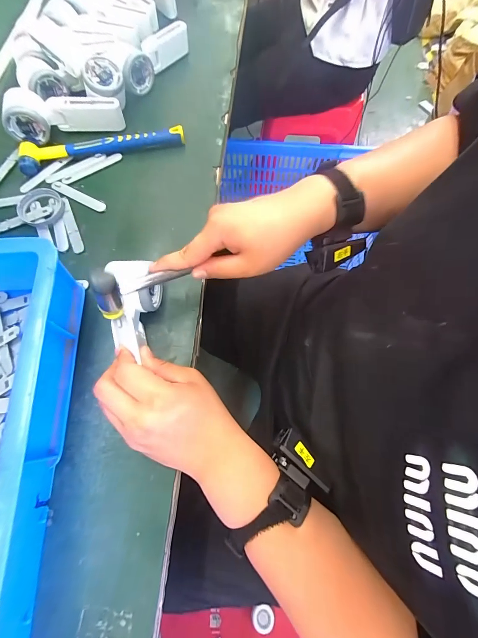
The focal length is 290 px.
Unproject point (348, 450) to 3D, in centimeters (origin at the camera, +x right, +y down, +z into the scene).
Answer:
(10.5, 12.5, 28.3)

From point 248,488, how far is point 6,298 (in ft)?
1.166

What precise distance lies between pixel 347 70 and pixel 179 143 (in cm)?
63.2

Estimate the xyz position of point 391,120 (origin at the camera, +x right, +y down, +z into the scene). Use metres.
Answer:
(0.770, -1.008, 1.494)

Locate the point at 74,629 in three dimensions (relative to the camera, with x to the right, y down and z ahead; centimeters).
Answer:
(-14.7, 27.7, 26.3)

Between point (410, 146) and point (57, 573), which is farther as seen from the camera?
point (410, 146)

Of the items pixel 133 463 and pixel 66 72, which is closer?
pixel 133 463

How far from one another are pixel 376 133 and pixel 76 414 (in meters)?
1.747

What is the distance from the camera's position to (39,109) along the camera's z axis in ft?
1.399

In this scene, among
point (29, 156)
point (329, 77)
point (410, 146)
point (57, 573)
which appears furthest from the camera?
point (329, 77)

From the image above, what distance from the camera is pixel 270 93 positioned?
31.05 inches

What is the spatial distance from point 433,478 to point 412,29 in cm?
100.3

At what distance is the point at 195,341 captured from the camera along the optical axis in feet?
1.174

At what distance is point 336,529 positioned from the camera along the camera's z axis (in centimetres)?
28.6

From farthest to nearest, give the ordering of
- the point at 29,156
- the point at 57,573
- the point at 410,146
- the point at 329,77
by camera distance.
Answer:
1. the point at 329,77
2. the point at 29,156
3. the point at 410,146
4. the point at 57,573

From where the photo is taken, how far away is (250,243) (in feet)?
0.932

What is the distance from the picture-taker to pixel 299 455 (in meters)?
0.304

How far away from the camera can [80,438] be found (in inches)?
12.43

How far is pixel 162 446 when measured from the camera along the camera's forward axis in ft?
0.862

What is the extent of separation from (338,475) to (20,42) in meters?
0.753

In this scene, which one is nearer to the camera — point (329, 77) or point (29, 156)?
point (29, 156)

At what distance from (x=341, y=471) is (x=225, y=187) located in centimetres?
102.9

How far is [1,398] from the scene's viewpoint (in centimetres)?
30.4
